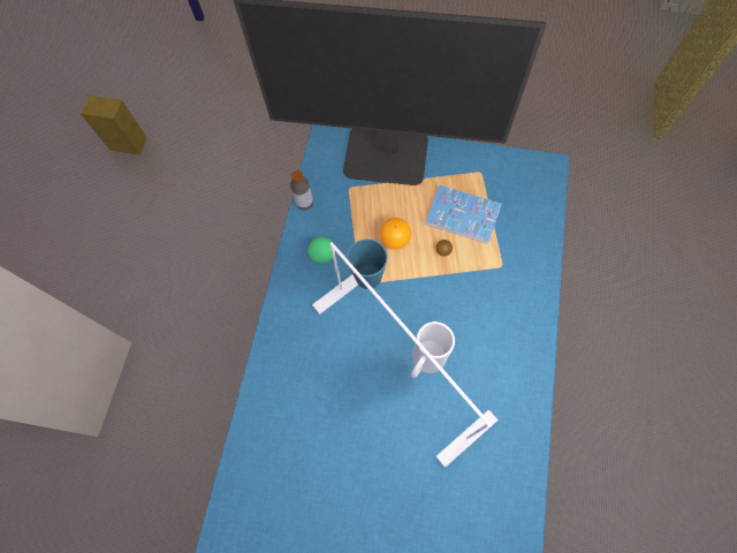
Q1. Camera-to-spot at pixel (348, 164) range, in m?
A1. 1.48m

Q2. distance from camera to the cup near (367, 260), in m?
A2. 1.20m

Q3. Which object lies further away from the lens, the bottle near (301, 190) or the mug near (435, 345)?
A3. The bottle

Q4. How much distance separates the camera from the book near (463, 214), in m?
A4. 1.41m

